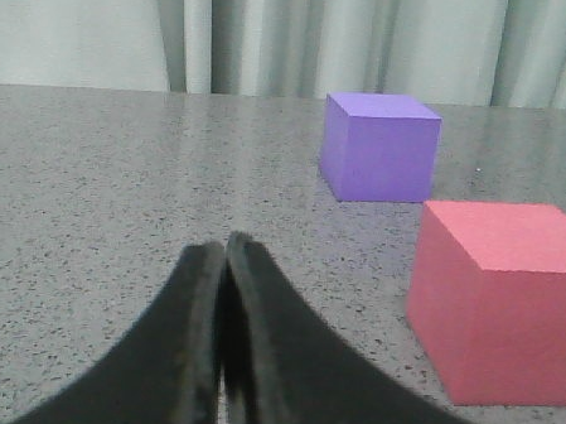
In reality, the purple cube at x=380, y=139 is 7.7 centimetres wide.
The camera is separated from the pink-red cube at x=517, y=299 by 22.3 centimetres.
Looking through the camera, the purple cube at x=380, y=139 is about 40.0 centimetres away.
